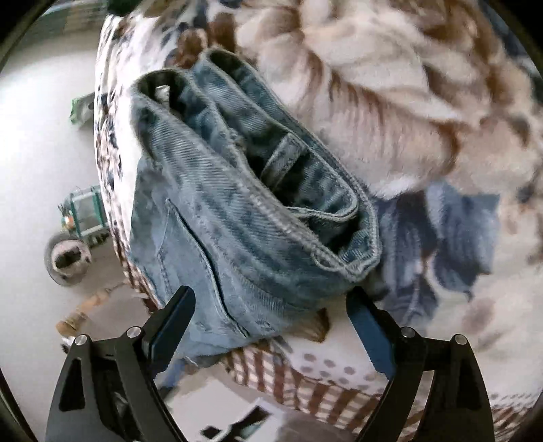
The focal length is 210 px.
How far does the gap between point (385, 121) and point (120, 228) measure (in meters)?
0.485

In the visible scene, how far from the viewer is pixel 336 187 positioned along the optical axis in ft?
0.260

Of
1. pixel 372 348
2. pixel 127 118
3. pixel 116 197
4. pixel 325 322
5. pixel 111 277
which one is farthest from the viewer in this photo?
pixel 111 277

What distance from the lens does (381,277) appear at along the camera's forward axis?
87mm

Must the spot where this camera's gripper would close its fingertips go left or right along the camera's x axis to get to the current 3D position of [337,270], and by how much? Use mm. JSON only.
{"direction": "right", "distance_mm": 23}

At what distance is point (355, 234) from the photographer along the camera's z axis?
8.2 centimetres

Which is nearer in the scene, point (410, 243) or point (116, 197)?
point (410, 243)

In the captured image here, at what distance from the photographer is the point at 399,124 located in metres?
0.061

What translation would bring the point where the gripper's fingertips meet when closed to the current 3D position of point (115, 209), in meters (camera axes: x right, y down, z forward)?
(-0.341, -0.086, 0.242)

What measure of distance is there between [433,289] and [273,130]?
3.98 inches

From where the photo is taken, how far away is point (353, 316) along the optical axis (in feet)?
0.293

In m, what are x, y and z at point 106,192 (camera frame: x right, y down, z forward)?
(-0.429, -0.103, 0.421)

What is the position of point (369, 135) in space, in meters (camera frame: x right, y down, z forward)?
(0.040, -0.038, 0.071)

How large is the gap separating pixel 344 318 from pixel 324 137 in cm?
9.6

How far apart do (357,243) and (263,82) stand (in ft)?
0.284

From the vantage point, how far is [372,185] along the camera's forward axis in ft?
0.254

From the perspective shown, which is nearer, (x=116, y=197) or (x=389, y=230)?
(x=389, y=230)

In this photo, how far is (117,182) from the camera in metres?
0.309

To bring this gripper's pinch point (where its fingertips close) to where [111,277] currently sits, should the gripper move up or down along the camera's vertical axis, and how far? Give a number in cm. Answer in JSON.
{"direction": "down", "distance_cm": 33.7}

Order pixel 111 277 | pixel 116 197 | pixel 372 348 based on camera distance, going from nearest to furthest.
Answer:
pixel 372 348
pixel 116 197
pixel 111 277

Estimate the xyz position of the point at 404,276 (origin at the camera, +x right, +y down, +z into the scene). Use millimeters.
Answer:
(62, 20, 79)

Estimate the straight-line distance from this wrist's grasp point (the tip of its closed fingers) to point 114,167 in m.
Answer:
0.381

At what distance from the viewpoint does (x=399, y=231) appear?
0.076m

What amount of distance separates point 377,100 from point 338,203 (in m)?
0.047

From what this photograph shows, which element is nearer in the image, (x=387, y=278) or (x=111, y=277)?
(x=387, y=278)

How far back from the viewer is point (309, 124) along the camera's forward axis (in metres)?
0.083
